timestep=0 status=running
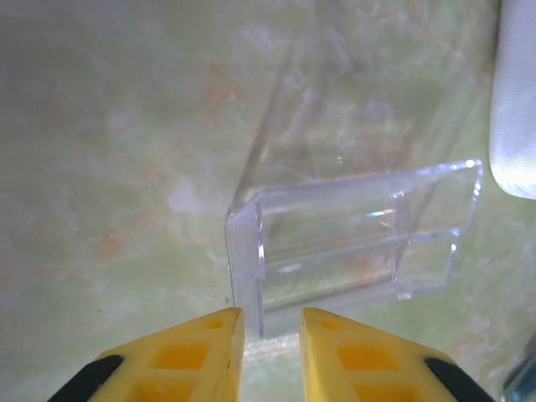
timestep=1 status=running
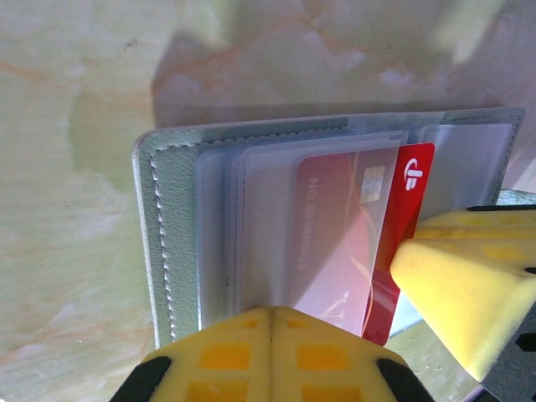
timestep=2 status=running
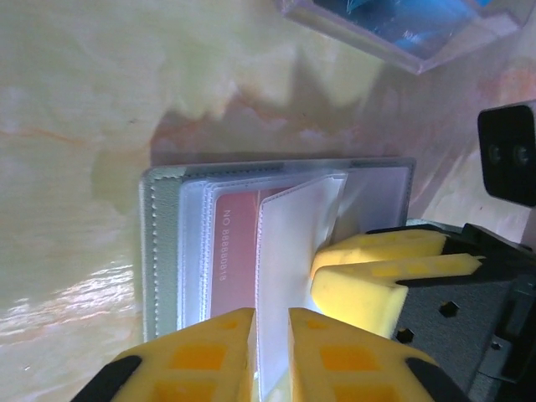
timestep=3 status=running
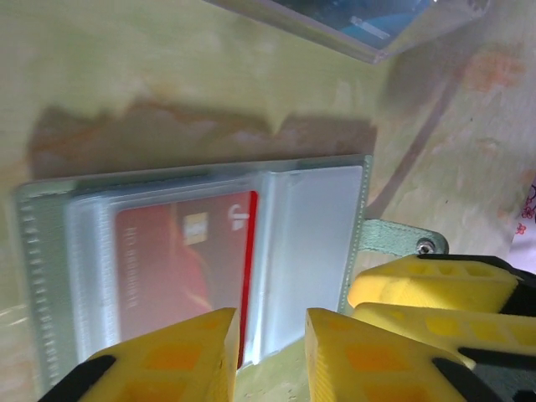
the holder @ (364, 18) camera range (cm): 13
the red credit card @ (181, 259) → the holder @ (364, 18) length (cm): 12
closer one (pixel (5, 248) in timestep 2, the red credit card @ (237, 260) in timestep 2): pixel (5, 248) in timestep 2
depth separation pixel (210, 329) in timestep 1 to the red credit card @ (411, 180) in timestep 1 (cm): 3
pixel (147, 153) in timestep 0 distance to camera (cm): 16
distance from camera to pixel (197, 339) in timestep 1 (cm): 7
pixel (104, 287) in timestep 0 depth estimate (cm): 16
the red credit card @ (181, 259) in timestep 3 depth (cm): 11
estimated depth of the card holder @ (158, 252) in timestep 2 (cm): 11
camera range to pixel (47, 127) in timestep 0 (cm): 14
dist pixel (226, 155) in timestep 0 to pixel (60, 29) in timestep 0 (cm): 9
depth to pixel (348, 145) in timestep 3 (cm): 17
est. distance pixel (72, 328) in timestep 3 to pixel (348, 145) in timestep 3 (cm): 14
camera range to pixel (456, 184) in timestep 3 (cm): 29
